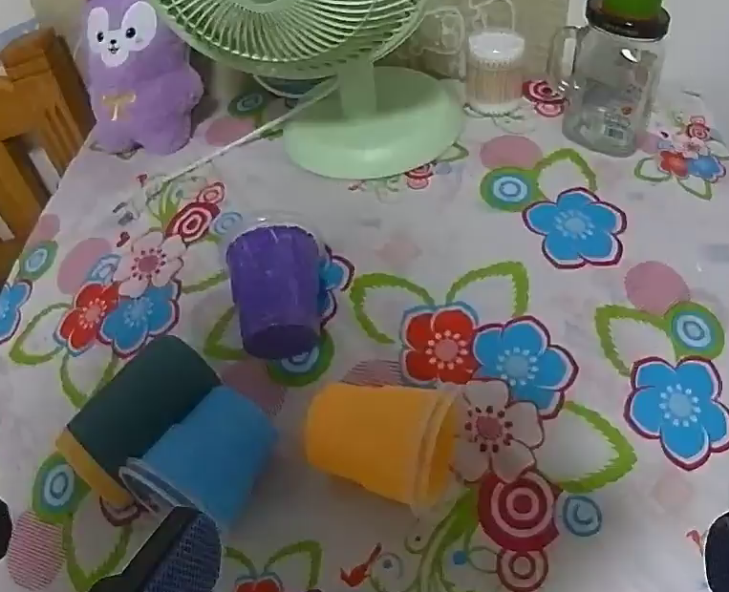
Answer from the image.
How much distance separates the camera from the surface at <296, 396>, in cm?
40.1
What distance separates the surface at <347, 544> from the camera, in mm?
331
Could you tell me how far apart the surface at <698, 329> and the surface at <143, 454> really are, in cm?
39.7
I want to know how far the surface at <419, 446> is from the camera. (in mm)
297
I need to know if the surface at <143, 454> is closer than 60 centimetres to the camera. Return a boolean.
true
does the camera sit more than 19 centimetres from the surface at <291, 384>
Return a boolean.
true
